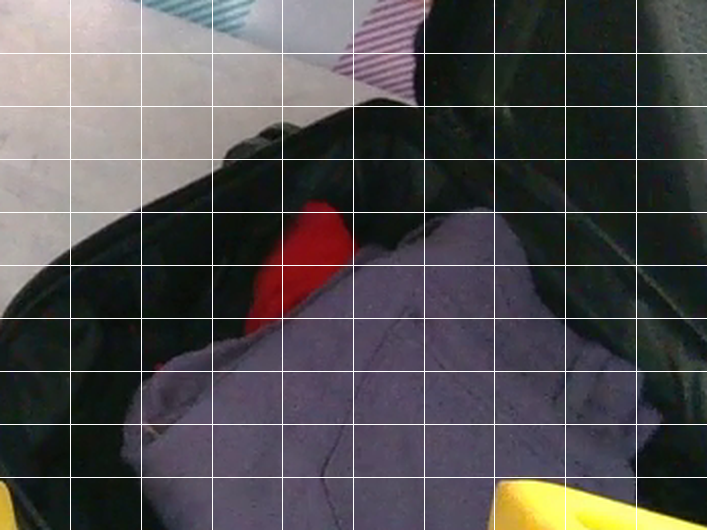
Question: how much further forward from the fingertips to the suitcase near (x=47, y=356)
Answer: It's 19.2 centimeters.

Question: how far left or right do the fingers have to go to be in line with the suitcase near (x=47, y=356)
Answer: It comes to 7.9 centimeters left.

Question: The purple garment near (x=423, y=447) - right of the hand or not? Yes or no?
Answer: Yes

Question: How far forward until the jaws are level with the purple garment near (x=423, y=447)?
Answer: Approximately 21.8 centimeters.

